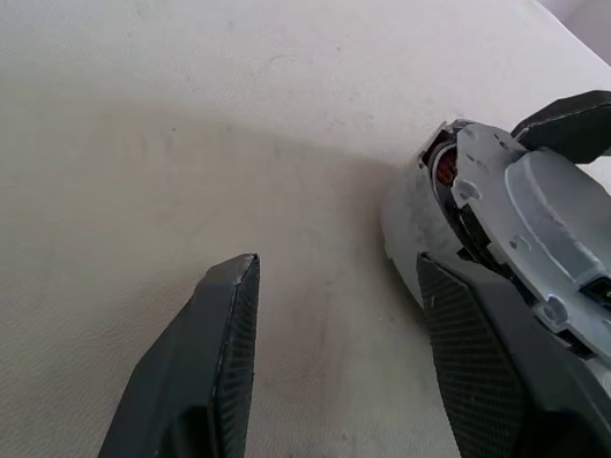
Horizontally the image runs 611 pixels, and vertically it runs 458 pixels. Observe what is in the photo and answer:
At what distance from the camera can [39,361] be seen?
0.299 feet

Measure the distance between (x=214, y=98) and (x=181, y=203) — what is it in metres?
0.06

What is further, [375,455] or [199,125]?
[199,125]

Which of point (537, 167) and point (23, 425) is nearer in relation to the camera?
point (23, 425)

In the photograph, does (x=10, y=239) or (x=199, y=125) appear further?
(x=199, y=125)

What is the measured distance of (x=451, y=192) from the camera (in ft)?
0.42

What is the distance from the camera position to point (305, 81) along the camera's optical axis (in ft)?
0.68

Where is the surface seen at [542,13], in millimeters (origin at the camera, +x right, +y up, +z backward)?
(259, 237, -500)

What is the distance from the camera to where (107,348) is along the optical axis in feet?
0.32

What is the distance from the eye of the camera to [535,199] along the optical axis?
4.94 inches

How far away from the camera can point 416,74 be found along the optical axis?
0.26 meters

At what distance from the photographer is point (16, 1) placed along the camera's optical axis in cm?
15.7

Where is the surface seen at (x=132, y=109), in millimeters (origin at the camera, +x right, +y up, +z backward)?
(-57, 40, -148)

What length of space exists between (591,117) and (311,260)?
0.11 m

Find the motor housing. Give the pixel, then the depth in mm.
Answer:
(446, 166), 136 mm

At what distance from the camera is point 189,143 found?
14.9cm

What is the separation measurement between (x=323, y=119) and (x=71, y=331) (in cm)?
13.2

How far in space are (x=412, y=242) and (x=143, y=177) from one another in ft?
0.26
